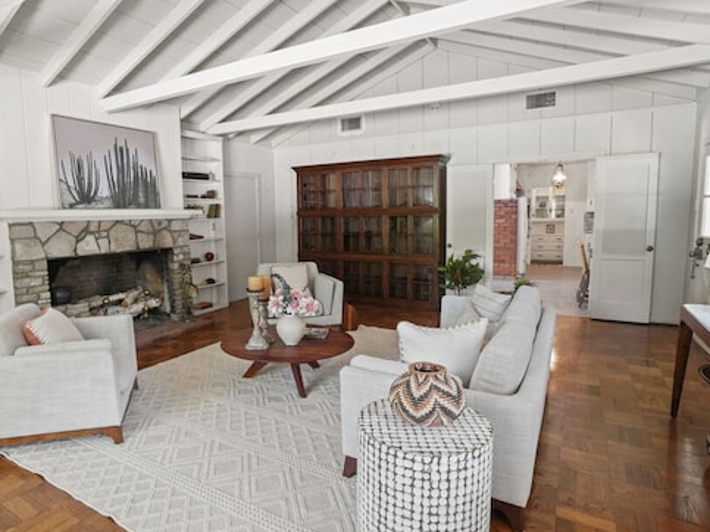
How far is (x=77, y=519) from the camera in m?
1.95

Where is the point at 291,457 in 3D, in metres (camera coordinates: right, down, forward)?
(-0.37, 1.09, 2.52)

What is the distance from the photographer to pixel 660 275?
559 centimetres

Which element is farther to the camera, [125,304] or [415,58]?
[415,58]

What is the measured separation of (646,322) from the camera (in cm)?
564

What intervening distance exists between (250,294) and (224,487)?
151 cm

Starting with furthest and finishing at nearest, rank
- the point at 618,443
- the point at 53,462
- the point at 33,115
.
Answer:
the point at 33,115
the point at 618,443
the point at 53,462

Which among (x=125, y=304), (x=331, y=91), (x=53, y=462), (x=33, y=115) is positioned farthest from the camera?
(x=331, y=91)

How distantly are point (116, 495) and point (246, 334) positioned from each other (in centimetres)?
169

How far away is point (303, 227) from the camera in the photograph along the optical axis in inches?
285

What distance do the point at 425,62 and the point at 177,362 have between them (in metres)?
5.10

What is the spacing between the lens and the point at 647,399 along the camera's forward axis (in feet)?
11.3

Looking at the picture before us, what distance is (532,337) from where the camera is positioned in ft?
8.12

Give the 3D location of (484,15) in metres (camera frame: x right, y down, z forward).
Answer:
(0.80, -1.58, 2.89)

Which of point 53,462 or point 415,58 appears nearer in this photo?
point 53,462

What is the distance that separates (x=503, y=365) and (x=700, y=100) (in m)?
4.85

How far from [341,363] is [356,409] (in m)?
1.83

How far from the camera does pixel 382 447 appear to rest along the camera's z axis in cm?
158

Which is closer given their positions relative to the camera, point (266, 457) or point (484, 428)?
point (484, 428)

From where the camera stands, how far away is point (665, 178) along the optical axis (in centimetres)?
547

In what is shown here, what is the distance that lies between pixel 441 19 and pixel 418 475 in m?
2.78

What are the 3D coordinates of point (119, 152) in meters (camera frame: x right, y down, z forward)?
(-2.64, -1.28, 4.72)

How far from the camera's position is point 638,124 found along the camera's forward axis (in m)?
5.52
